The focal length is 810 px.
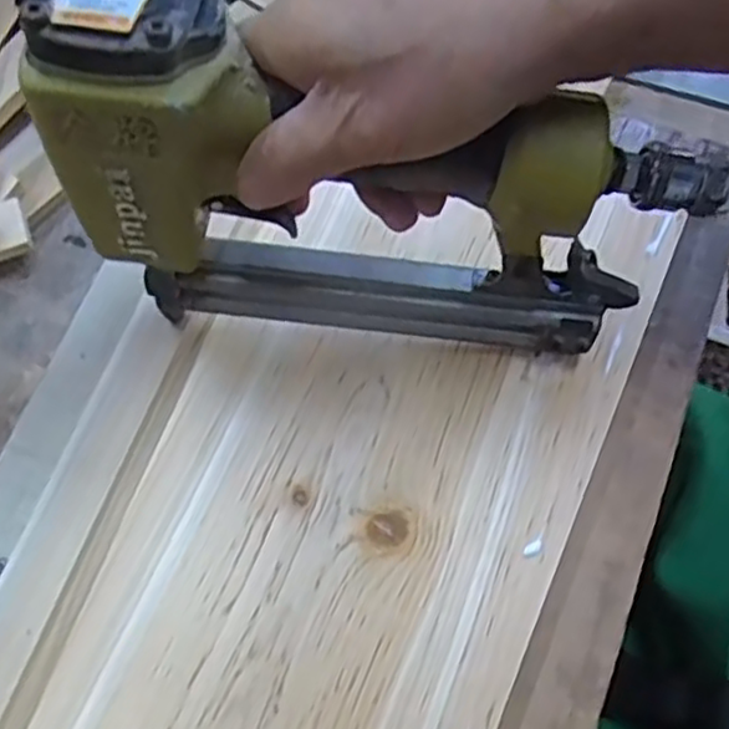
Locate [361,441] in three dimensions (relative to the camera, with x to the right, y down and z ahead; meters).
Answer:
(-0.001, 0.036, 0.375)

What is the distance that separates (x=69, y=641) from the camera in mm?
339

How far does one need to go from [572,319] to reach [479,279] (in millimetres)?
46

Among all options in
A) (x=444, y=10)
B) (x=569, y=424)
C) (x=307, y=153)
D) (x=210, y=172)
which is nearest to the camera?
(x=444, y=10)

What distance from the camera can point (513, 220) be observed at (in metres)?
0.292

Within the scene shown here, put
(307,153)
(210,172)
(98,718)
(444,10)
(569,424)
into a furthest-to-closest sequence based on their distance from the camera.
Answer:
1. (569,424)
2. (98,718)
3. (210,172)
4. (307,153)
5. (444,10)

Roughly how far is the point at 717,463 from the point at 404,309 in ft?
0.770

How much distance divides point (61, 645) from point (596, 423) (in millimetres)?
257

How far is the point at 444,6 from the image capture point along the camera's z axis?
235 mm

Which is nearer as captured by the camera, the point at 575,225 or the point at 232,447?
the point at 575,225

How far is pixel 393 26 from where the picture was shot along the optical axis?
0.238m

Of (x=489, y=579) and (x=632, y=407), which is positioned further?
(x=632, y=407)

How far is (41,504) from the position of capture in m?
0.357

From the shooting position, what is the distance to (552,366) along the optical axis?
38.7 cm

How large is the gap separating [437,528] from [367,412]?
0.064m

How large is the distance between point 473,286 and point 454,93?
0.416 ft

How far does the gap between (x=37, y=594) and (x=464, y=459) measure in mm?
196

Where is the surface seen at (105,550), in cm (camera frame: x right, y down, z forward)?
(-11.4, 8.2, 35.3)

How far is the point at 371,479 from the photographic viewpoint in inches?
14.47

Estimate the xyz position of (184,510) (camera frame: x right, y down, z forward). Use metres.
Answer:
(-0.081, 0.066, 0.362)

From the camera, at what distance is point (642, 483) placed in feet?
1.227

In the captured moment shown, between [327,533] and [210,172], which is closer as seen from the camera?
[210,172]

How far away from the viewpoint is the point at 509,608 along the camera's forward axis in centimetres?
34.2
